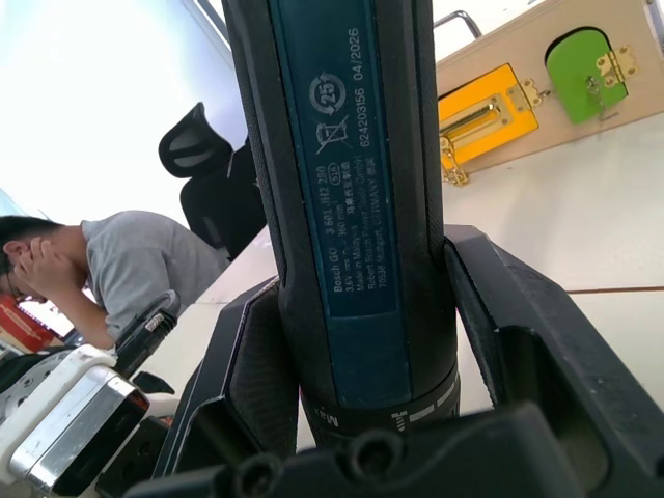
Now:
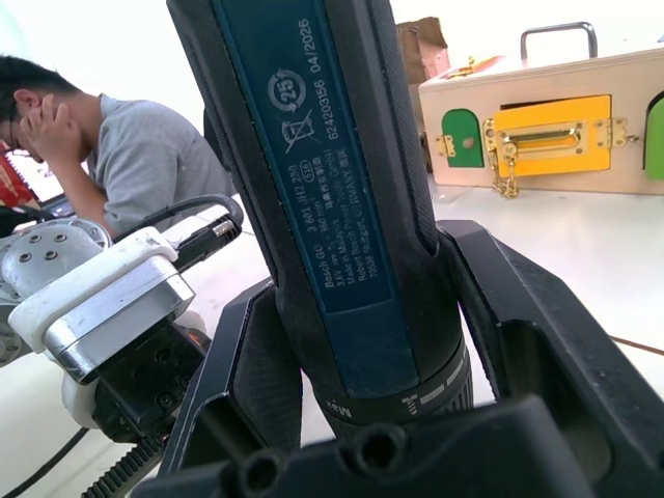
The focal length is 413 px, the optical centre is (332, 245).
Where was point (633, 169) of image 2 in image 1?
[559, 120]
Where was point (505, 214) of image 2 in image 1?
[462, 202]
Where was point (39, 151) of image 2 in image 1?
[39, 291]
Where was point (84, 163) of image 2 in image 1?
[85, 288]
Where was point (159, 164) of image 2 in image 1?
[149, 265]
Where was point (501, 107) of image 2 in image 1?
hidden
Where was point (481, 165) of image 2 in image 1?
hidden
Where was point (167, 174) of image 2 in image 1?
[160, 272]
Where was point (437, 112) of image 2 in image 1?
hidden
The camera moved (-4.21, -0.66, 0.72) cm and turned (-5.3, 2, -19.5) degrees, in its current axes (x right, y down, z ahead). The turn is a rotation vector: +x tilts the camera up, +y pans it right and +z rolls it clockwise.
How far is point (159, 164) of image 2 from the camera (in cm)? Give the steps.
Same point in image 1: (149, 265)
Lens distortion: small
With the camera's turn undone = (149, 265) rotated by (5.3, -2, 19.5) degrees = (141, 161)
Shift in x = 141 - 159 = -18 px
Pixels from centre = 141 - 332 = -191 px
Depth = (focal length · move right - pixels from centre · move ahead) / shift = (413 · (-4.21) - (-191) · 0.72) / (-18) = (-1738.73 - (-137.52)) / (-18) = -1601.21 / (-18) = 89.0 cm
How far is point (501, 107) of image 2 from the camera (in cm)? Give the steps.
Same point in image 1: hidden, so can't triangulate
Depth by eye ≈ 40.8 cm
